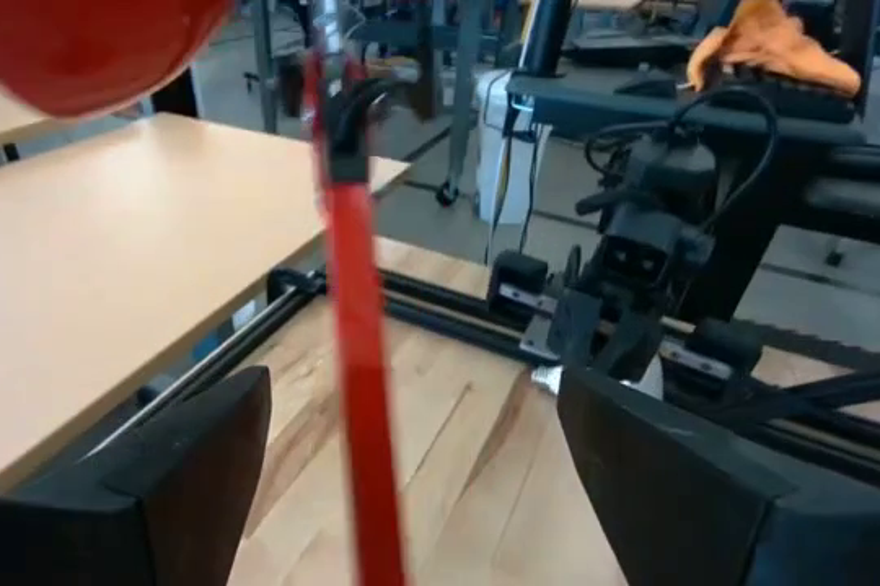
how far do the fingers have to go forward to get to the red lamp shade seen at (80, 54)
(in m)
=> About 0.045 m.
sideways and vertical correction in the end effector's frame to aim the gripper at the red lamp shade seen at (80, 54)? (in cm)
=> Left: 8.2 cm; up: 6.8 cm.
